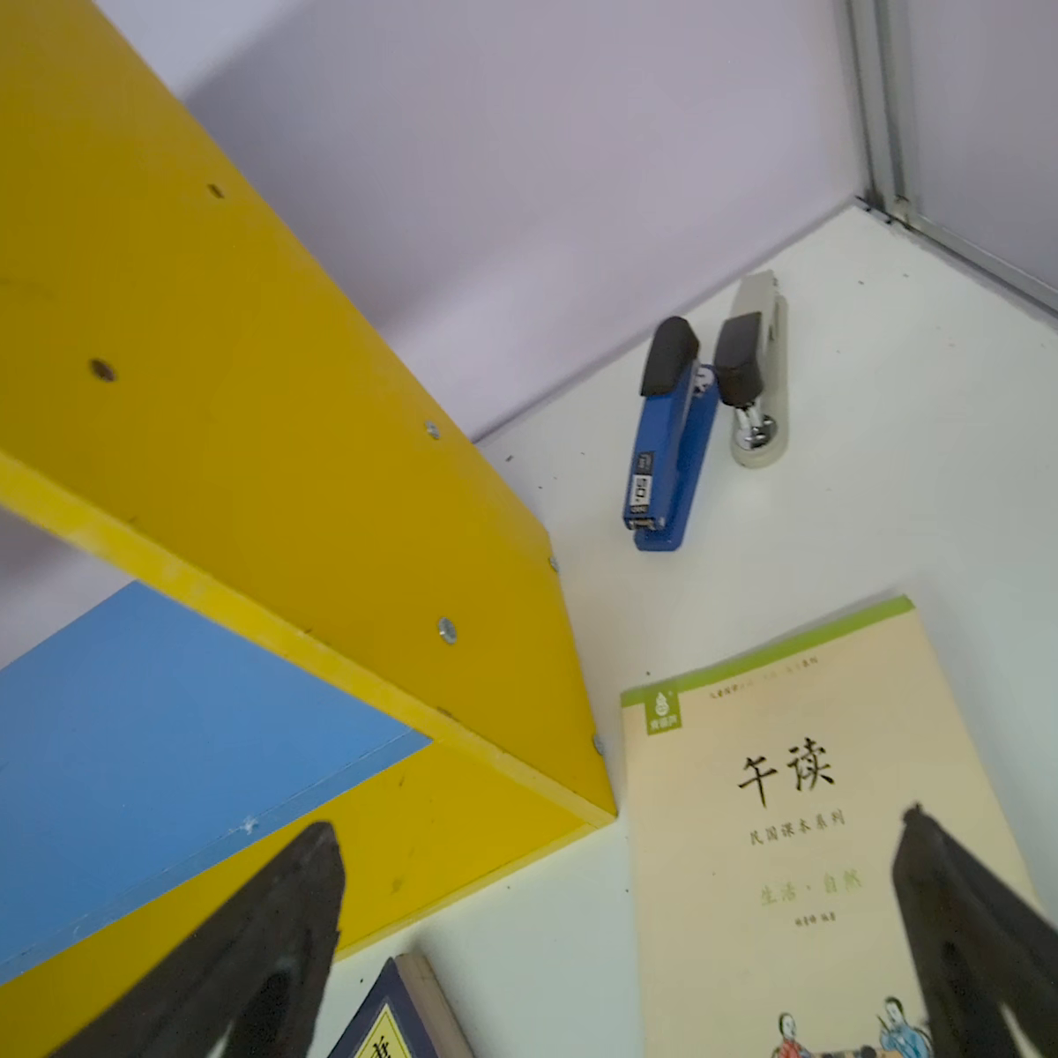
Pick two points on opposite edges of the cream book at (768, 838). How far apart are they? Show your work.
True size: about 16.1 cm
Endpoints: (631, 849), (1004, 820)
Apparent size = sqrt((1004 - 631)^2 + (849 - 820)^2) = 374 px
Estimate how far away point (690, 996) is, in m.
0.249
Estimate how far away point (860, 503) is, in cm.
33.9
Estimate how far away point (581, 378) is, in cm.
57.6
